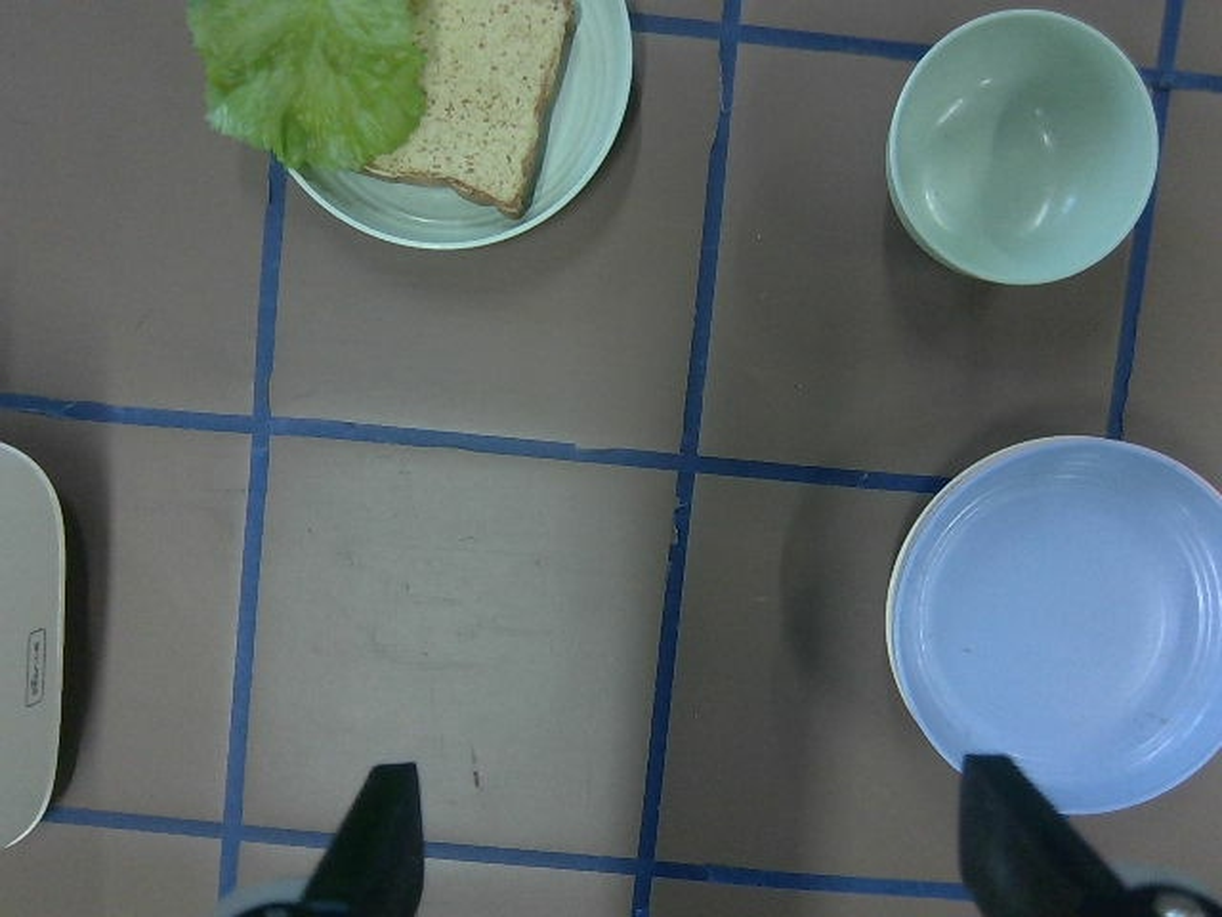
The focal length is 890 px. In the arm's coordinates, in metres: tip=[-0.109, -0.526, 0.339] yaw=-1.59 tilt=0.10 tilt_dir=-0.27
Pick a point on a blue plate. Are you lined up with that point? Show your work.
Blue plate: at (1054, 600)
Going straight down, the gripper lands at: (629, 551)
Error right in the image ≈ 0.243 m
Error up in the image ≈ -0.034 m
Image right, in the arm's axes = (cos(yaw), sin(yaw)) = (cos(-1.59), sin(-1.59)) = (-0.019, -1.000)
Image up, in the arm's axes = (-sin(yaw), cos(yaw)) = (1.000, -0.019)
Move = error right × image right + error up × image up = 0.243 × (-0.019, -1.000) + (-0.034) × (1.000, -0.019) = (-0.039, -0.242) m
New position = tip + move = (-0.109, -0.526) + (-0.039, -0.242) = (-0.148, -0.768) m
Length of the move = √((-0.039)² + (-0.242)²) = 0.245 m
Lined up (within 0.02 m)? 0.245 ≥ 0.02, so no
